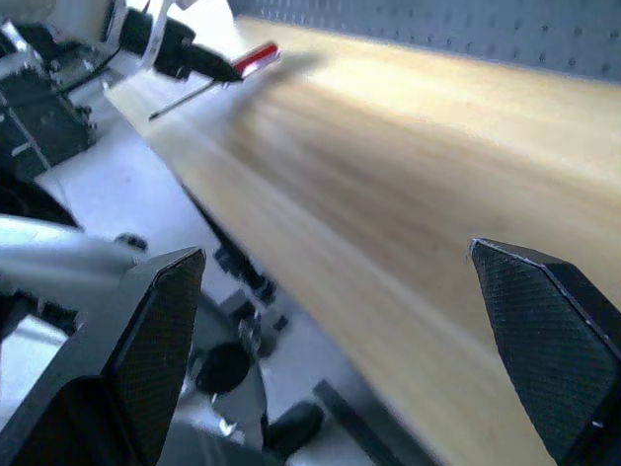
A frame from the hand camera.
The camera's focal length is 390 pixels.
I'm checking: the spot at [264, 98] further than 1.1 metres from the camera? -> no
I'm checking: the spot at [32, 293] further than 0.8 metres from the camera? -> no
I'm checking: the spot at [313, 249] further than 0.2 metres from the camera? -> yes
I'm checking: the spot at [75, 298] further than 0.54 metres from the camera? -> no
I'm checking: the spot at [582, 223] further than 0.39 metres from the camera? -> no
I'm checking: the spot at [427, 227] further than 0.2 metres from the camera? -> yes
